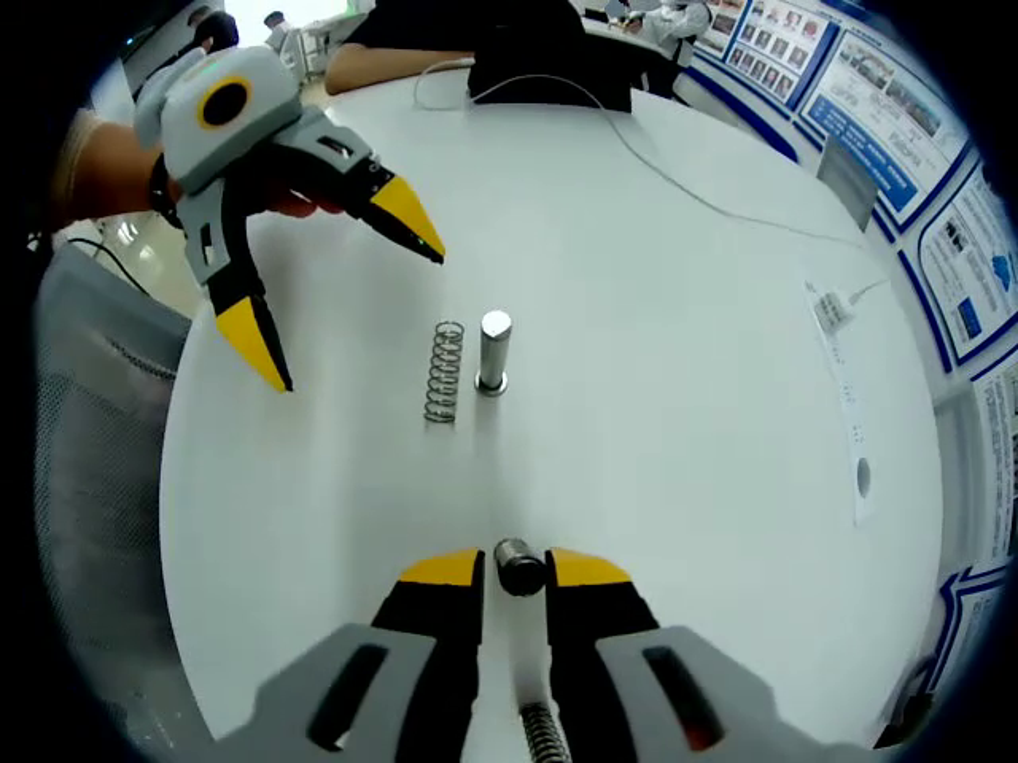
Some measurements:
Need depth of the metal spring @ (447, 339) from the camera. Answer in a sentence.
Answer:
I'd say 0.18 m.
